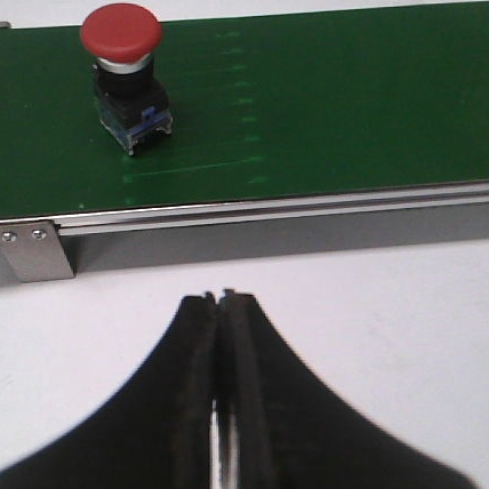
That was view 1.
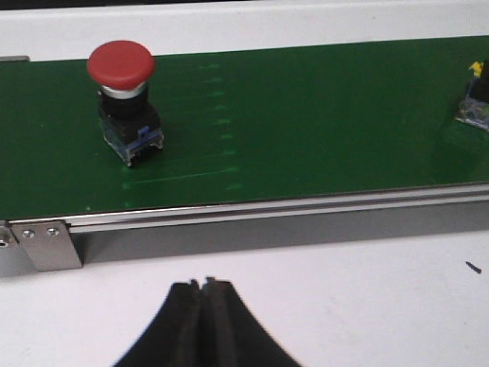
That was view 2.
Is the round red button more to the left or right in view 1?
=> Left
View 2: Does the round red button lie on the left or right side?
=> Left
